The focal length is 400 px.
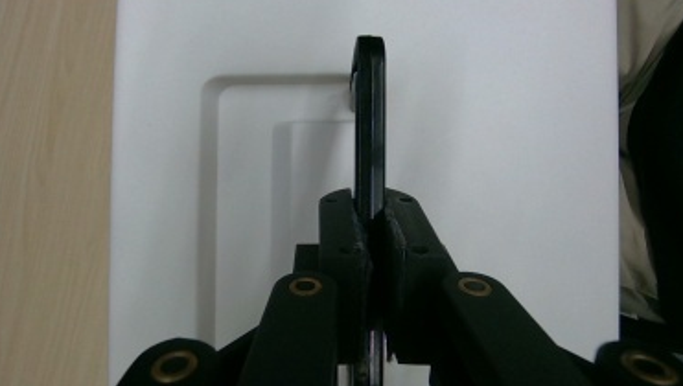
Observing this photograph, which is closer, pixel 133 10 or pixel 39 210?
pixel 133 10

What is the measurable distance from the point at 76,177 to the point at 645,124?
0.579m

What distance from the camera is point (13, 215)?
15.45 inches

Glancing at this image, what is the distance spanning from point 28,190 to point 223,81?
1.244ft

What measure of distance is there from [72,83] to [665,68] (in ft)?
1.962

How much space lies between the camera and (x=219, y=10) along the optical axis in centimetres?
13.5

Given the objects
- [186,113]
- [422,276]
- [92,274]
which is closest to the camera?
[422,276]

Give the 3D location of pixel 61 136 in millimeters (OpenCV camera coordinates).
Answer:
(-282, -57, 391)

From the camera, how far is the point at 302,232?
0.135 metres

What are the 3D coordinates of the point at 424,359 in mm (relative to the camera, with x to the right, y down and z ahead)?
(16, 33, 79)

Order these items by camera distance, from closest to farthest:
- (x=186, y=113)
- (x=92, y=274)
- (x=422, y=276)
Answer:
(x=422, y=276) → (x=186, y=113) → (x=92, y=274)

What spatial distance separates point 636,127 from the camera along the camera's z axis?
16.96 inches

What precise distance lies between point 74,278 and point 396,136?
0.379 m

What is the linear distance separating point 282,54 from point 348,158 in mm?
42

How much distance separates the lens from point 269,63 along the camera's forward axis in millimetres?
136

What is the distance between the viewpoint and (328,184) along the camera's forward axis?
0.135 metres

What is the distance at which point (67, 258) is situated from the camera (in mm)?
382

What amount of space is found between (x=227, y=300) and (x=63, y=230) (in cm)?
34.4

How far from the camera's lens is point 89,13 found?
39.8 centimetres

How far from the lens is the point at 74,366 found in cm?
37.6

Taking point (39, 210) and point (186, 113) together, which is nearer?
point (186, 113)

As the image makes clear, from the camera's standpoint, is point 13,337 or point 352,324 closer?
point 352,324

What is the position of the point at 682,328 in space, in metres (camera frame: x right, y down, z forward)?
(0.335, 0.133, 0.400)
